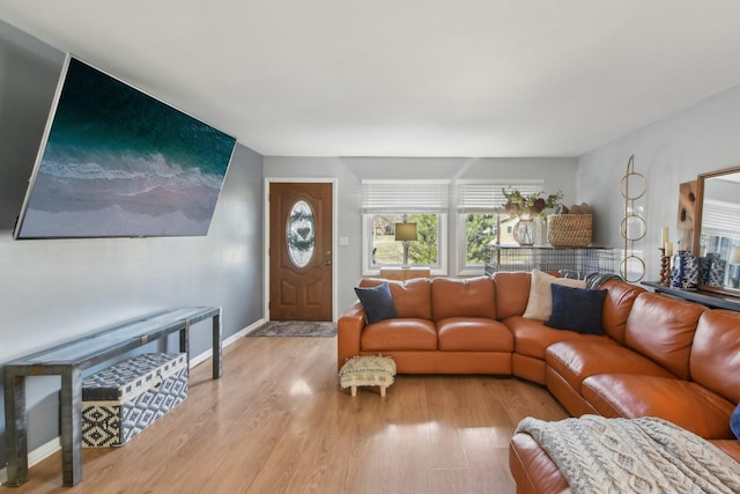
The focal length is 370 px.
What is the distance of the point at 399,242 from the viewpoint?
5637mm

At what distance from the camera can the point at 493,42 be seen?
214 cm

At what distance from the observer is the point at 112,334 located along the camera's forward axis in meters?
2.46

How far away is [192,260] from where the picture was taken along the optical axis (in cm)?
372

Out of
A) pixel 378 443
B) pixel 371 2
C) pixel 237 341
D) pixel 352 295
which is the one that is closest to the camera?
pixel 371 2

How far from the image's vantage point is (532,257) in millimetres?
5301

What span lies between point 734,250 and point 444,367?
2.35m

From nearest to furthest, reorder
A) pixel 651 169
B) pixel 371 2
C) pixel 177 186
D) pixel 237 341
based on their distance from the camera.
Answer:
pixel 371 2 < pixel 177 186 < pixel 651 169 < pixel 237 341

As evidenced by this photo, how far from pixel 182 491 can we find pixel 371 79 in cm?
274

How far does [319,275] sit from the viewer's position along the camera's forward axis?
5508mm

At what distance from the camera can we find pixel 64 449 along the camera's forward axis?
1.95 m

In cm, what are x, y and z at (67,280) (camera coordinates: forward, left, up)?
(235, 190, -21)

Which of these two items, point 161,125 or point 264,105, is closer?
point 161,125

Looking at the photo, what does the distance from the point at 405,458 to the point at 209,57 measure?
8.94ft

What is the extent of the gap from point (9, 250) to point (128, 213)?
66cm

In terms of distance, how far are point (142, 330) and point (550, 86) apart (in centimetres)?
341

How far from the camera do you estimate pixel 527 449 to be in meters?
1.60

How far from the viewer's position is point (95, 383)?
7.68 feet

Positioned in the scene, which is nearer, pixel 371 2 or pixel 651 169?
pixel 371 2

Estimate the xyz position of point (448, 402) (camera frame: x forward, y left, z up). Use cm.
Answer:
(292, -61, -121)

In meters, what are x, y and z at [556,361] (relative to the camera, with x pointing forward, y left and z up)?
(2.82, -1.41, -0.86)

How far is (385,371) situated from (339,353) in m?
0.50

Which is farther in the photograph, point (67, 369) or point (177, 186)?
point (177, 186)
